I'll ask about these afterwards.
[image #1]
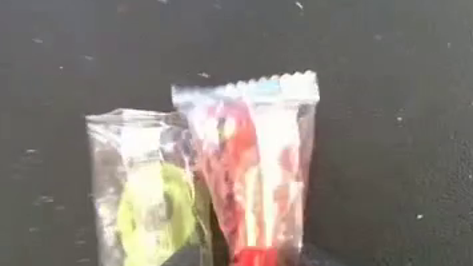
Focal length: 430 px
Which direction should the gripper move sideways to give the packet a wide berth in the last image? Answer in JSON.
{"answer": "right"}
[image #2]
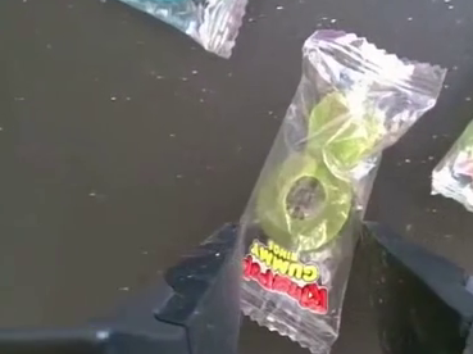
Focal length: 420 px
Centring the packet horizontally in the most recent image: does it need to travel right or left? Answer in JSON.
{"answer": "left"}
